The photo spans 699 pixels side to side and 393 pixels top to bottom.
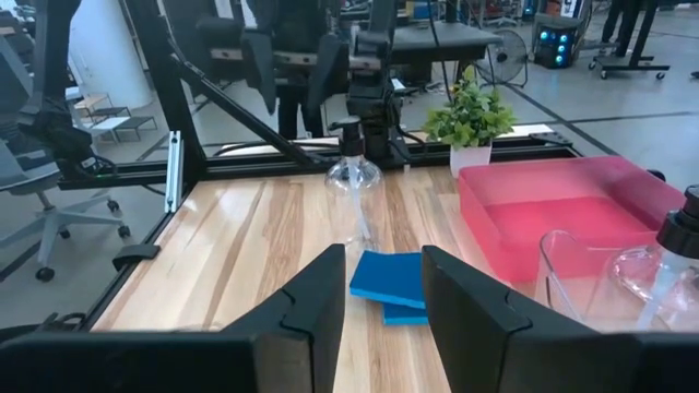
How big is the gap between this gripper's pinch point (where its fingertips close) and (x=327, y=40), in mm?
290

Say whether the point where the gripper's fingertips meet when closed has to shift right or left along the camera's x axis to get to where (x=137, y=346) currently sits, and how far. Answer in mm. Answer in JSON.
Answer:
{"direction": "left", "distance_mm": 32}

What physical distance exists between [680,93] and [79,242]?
501.8 cm

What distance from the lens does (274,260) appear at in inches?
19.39

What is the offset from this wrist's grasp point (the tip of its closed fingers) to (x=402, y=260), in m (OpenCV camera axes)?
(0.056, 0.060, 0.336)

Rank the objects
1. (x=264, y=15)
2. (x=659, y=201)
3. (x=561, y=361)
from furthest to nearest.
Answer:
(x=659, y=201)
(x=264, y=15)
(x=561, y=361)

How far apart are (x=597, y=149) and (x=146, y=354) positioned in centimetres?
310.2

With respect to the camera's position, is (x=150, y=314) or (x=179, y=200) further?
(x=179, y=200)

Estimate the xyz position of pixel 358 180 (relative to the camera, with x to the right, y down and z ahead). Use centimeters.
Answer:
(1.1, -2.0, 41.6)

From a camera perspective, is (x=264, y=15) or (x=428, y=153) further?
(x=428, y=153)

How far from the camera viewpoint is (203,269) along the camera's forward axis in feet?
1.59

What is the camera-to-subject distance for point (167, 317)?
1.363 feet

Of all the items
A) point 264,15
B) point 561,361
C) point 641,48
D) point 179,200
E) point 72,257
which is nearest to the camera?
point 561,361

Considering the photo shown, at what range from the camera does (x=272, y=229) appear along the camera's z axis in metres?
0.55

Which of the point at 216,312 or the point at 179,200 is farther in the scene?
the point at 179,200

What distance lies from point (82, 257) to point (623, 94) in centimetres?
458.2

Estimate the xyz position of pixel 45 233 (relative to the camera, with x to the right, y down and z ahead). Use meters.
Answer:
(-1.535, 0.180, 1.772)

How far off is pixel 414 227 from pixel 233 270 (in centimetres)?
26.8

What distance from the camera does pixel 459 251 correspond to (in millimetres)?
486

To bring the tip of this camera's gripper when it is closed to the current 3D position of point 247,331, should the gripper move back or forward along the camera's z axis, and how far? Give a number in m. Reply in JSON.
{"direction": "back", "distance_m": 0.053}

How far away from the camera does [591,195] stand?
574 millimetres

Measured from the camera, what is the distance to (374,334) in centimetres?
37.9

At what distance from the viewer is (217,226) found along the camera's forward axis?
22.39 inches

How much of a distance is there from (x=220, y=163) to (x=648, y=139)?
3134 millimetres

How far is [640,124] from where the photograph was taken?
282.3cm

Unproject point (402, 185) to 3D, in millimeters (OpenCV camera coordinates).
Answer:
(96, -23, 647)

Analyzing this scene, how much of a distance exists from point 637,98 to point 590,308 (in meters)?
4.01
